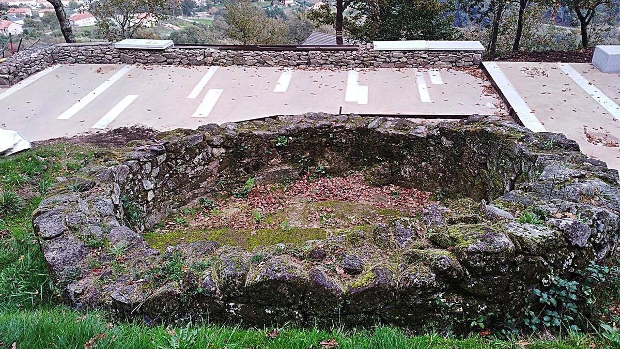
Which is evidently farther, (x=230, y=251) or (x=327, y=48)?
(x=327, y=48)

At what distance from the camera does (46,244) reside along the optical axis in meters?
3.92

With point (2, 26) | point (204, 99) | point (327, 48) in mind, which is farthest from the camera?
point (2, 26)

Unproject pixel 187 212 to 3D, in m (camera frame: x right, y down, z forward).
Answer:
(-1.70, 0.52, 6.16)

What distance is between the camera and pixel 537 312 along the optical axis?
3.19m

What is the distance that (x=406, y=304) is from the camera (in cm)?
310

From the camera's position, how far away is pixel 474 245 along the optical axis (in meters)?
3.09

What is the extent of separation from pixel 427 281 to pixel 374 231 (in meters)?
1.00

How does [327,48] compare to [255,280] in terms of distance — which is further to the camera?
[327,48]

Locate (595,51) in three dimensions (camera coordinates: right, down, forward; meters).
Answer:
(7.70, -3.30, 11.98)

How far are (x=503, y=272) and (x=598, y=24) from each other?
68.6 ft

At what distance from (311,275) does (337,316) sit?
342 millimetres

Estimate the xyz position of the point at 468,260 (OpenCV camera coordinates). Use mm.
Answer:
(1101, 594, 3076)

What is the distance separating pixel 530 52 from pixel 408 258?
1335 centimetres

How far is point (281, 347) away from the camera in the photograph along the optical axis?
274 centimetres

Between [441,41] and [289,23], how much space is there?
25.4m

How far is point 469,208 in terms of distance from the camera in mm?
4043

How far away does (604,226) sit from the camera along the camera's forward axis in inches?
134

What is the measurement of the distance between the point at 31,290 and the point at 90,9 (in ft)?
66.4

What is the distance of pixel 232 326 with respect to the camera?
319 centimetres

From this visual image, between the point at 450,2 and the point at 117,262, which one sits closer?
the point at 117,262

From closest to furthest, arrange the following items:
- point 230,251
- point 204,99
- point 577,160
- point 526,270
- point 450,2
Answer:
point 526,270, point 230,251, point 577,160, point 204,99, point 450,2

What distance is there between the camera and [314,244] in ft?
11.8
